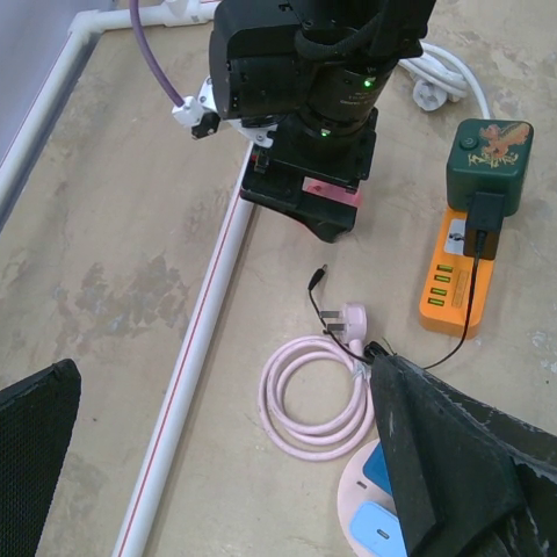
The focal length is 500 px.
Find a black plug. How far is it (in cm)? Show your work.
Position in the image: (485, 215)
Edges: (477, 256), (490, 193)
Size in the image = √((490 - 477)² + (256 - 193)²) = 64 px
True size ≈ 5.0 cm
Distance = focal length · true size / size in the image = 500 · 5.0 / 64 = 39.1 cm
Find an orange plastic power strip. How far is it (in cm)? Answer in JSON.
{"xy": [448, 277], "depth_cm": 41.7}
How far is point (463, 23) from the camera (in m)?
0.57
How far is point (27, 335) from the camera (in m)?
0.58
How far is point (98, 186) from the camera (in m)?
0.65
